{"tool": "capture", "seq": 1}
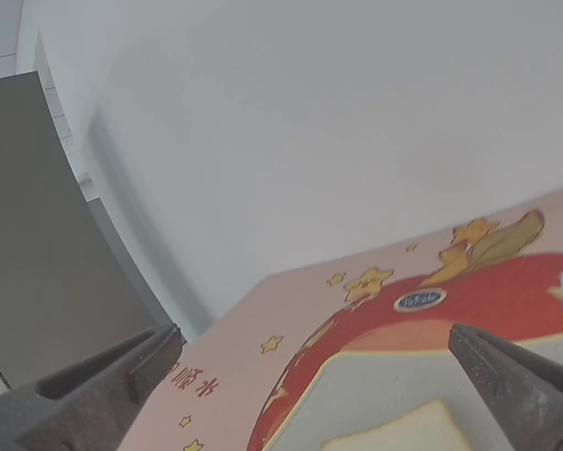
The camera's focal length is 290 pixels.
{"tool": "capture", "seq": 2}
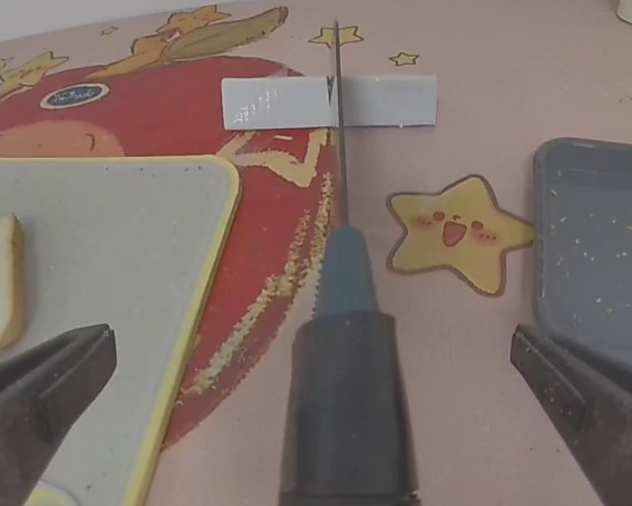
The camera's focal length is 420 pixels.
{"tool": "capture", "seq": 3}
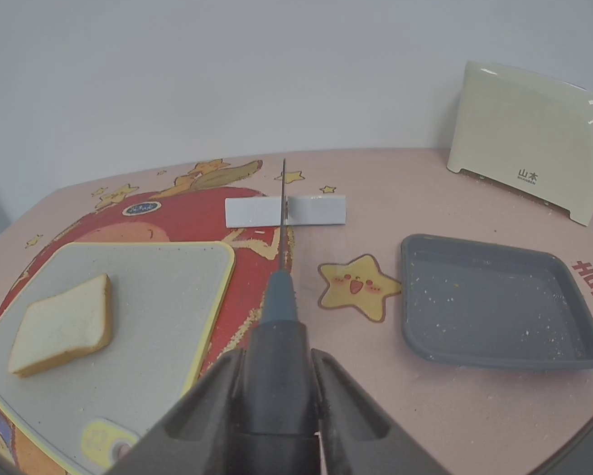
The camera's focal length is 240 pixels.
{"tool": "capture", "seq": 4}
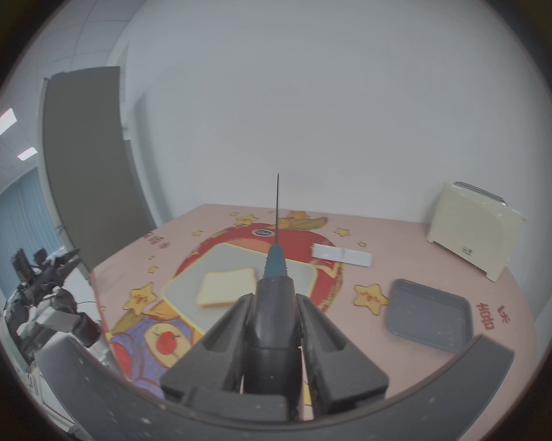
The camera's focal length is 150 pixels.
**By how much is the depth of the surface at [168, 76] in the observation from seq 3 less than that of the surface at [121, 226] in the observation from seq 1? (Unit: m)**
0.330

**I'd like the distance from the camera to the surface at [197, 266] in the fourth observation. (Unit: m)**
0.277

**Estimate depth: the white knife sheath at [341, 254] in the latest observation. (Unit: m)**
0.266

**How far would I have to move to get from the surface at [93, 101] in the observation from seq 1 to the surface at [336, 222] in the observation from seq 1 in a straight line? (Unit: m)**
0.543

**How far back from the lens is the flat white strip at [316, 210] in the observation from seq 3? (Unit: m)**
0.209

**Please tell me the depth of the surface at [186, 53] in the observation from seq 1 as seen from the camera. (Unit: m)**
0.405

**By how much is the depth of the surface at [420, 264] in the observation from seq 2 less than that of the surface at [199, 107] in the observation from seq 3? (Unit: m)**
0.168

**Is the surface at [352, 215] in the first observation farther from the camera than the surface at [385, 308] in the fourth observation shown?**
yes

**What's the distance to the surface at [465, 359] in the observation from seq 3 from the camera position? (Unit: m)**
0.100

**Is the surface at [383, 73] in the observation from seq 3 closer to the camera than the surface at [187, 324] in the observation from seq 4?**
no

